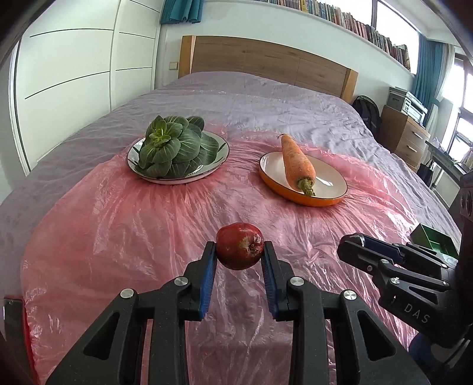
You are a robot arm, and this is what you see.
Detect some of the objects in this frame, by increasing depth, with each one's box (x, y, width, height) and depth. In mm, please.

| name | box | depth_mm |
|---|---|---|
| green leafy vegetable | [135, 116, 87, 63] | 232 |
| orange carrot | [281, 134, 35, 62] | 262 |
| orange plate | [259, 151, 88, 56] | 302 |
| white plate | [127, 131, 102, 54] | 312 |
| black backpack | [352, 96, 29, 45] | 1178 |

